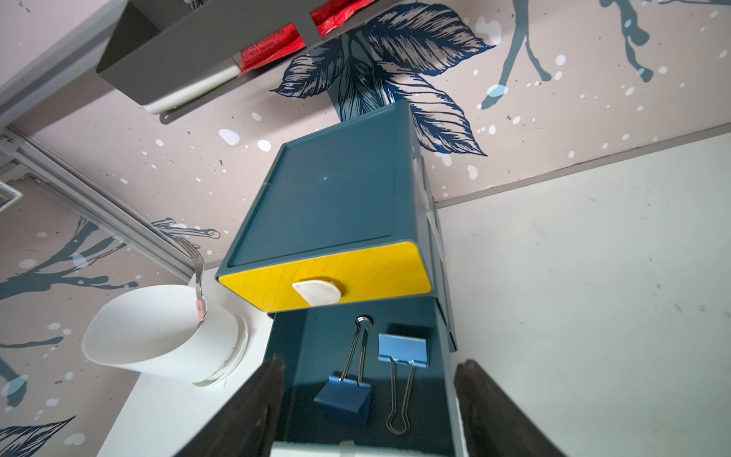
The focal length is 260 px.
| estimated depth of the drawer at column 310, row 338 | 32.2 cm. |
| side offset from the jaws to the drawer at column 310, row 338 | Left by 7.2 cm. |
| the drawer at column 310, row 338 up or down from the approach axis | Down. |
